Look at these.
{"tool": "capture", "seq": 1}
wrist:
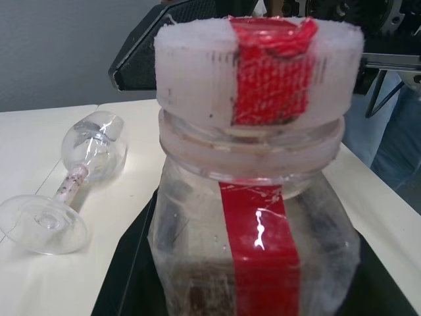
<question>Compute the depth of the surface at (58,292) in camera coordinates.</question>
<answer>0.200 meters.</answer>
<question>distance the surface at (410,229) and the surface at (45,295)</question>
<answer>0.319 meters.</answer>
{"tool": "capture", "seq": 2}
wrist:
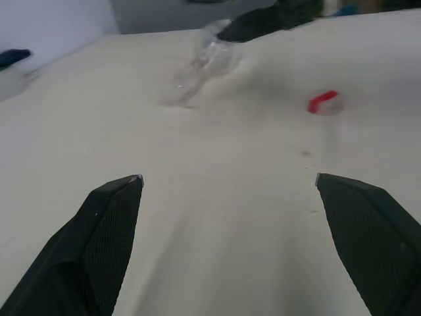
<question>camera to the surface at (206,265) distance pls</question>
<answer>0.178 meters.</answer>
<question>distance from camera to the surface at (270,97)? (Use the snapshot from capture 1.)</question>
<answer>0.063 meters.</answer>
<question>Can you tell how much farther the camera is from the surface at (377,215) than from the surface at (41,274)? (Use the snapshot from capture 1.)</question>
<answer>0.042 meters.</answer>
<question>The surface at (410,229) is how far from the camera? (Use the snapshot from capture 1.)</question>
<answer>0.239 meters.</answer>
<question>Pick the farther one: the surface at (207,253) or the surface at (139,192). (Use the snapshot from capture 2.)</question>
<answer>The surface at (207,253).</answer>
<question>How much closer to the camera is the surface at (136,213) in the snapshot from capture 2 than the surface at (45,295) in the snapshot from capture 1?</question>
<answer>0.105 meters.</answer>
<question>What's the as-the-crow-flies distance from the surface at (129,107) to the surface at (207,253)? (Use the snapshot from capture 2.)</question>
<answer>0.272 meters.</answer>
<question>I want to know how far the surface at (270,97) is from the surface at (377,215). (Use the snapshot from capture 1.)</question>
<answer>0.254 meters.</answer>
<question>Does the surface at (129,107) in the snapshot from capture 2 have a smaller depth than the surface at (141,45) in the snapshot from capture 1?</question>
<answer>Nope.</answer>
